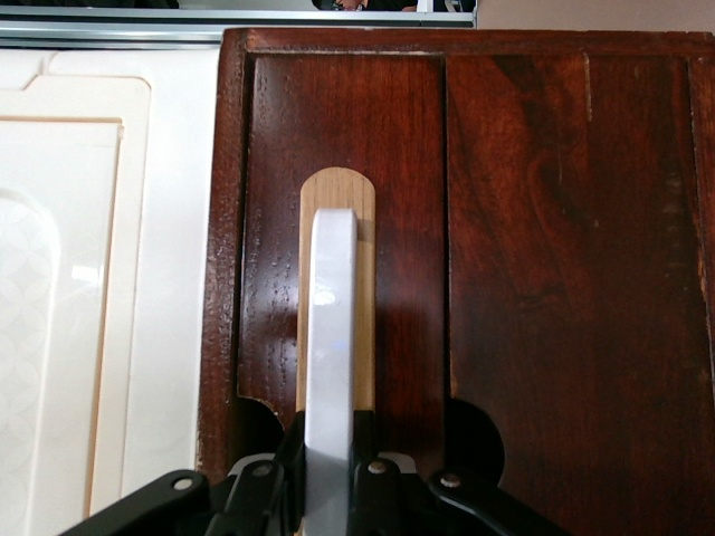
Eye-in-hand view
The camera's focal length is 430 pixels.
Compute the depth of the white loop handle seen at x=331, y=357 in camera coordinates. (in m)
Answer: 0.137 m.
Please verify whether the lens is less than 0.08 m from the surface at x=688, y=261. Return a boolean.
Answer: False
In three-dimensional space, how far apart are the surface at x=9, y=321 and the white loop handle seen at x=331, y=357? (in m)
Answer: 0.141 m.
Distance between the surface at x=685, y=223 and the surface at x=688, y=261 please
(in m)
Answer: 0.015 m.
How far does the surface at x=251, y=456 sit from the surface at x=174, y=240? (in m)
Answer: 0.091 m.
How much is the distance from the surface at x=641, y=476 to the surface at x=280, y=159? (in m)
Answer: 0.184 m.
